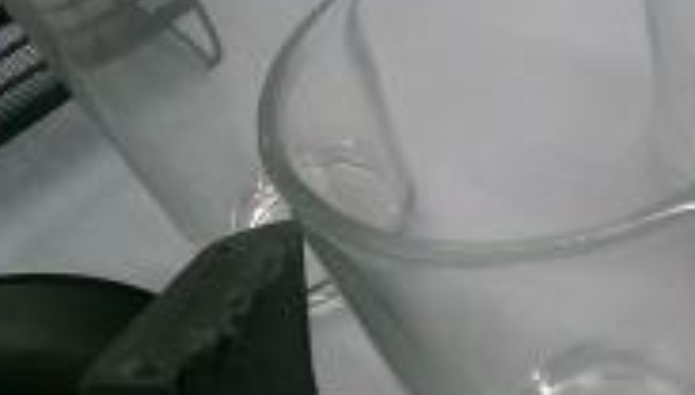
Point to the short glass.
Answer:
(560,271)

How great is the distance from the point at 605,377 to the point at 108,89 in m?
0.117

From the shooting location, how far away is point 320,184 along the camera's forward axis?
0.322ft

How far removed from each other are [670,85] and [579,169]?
24 millimetres

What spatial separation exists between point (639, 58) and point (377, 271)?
6.1 centimetres

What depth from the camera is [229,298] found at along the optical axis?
0.081 m

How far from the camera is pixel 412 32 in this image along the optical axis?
0.115 metres

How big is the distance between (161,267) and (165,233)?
14 millimetres

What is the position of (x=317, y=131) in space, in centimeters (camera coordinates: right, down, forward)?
(-0.3, -0.8, 10.2)

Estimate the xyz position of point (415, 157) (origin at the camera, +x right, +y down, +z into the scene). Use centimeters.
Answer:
(1.1, -0.6, 12.4)

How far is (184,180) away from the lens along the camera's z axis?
7.27 inches

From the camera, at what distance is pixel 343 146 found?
0.108 metres

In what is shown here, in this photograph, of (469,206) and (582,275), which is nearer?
(582,275)

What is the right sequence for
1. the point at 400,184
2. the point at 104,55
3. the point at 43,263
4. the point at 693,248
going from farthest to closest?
the point at 43,263, the point at 104,55, the point at 400,184, the point at 693,248

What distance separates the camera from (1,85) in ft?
0.957

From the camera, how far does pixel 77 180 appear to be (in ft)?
0.974

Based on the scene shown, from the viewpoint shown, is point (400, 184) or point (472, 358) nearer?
point (472, 358)

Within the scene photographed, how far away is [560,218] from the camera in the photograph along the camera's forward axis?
0.475 ft
